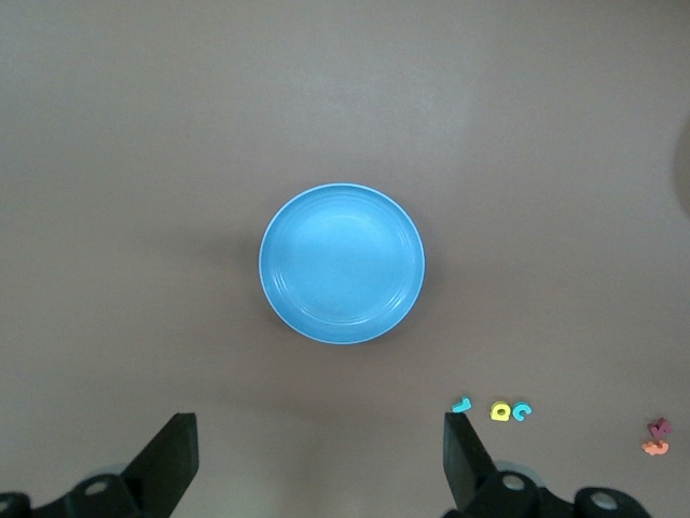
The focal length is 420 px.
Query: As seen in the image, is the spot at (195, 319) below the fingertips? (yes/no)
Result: No.
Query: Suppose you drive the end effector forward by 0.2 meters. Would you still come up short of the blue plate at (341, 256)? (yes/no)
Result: Yes.
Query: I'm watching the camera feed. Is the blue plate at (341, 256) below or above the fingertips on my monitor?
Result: Above.
